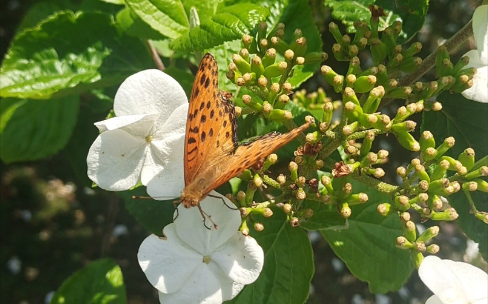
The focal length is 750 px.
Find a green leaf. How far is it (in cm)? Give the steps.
Location: (371, 245)
Opposite edges: (349, 181), (389, 290)
Span in pixels = √((389 − 349)² + (290 − 181)²) = 116 px
Actual span ≈ 3.9 cm
Depth = focal length × actual span ÷ span in pixels = 750 × 3.9 ÷ 116 = 25.2 cm
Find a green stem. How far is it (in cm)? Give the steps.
Location: (432, 58)
Opposite edges: (380, 104), (472, 26)
Span in pixels = √((472 − 380)² + (104 − 26)²) = 121 px
Actual span ≈ 3.5 cm
Depth = focal length × actual span ÷ span in pixels = 750 × 3.5 ÷ 121 = 21.7 cm
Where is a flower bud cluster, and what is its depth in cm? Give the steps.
Location: (270, 69)
Opposite edges: (257, 111), (283, 24)
Span in pixels = √((283 − 257)² + (111 − 24)²) = 91 px
Actual span ≈ 2.5 cm
Depth = focal length × actual span ÷ span in pixels = 750 × 2.5 ÷ 91 = 20.6 cm
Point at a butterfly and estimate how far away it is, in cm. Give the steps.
Location: (219, 138)
Opposite edges: (204, 218), (213, 56)
Span in pixels = √((213 − 204)² + (218 − 56)²) = 162 px
Actual span ≈ 4.1 cm
Depth = focal length × actual span ÷ span in pixels = 750 × 4.1 ÷ 162 = 19.0 cm
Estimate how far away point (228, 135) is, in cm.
19.5
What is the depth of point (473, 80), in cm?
20.4
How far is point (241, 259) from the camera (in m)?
0.196
